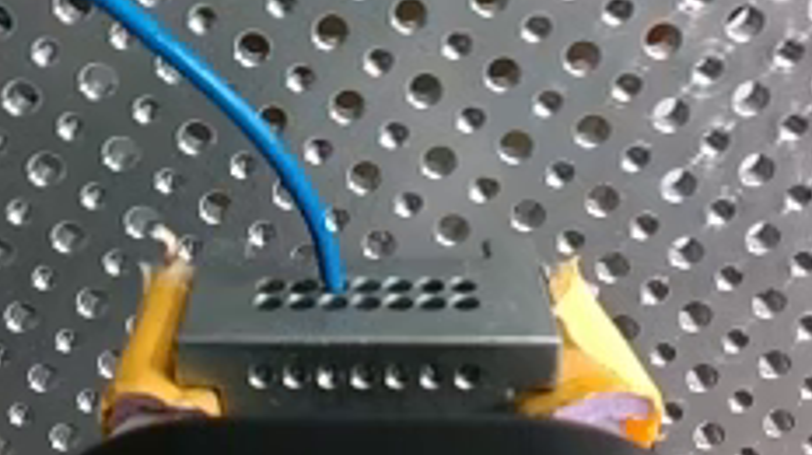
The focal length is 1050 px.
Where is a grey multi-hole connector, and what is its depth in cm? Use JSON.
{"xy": [435, 341], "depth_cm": 11.1}
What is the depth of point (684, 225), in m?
0.281
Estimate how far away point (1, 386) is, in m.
0.298
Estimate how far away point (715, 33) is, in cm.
26.2
